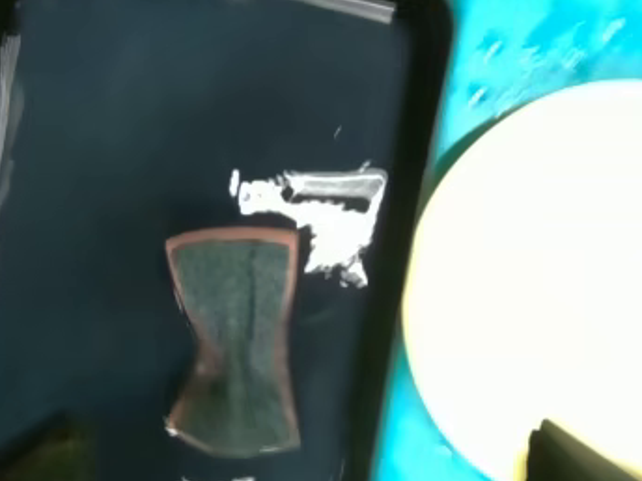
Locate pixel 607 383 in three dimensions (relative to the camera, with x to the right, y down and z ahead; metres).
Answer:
(0.134, 0.067, 0.286)

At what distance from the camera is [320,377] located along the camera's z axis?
0.27 m

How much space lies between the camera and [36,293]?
25.9 cm

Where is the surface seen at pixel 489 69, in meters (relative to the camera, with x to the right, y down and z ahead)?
(0.077, -0.078, 0.275)

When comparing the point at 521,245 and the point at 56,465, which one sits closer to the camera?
the point at 56,465

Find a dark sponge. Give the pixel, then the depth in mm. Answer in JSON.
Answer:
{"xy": [236, 340], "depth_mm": 251}

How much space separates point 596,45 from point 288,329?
0.630 feet

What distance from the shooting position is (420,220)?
0.852ft

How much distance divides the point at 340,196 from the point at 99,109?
111 millimetres

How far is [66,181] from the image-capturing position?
258 millimetres

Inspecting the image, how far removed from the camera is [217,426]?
257 millimetres

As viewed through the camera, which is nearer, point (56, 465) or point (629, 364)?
point (56, 465)

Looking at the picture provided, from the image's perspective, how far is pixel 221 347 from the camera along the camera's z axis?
251 mm

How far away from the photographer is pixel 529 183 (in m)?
0.28

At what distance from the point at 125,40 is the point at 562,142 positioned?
0.20 metres

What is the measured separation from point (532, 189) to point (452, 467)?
13.4 cm

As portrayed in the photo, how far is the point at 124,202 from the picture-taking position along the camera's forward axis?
0.856 ft
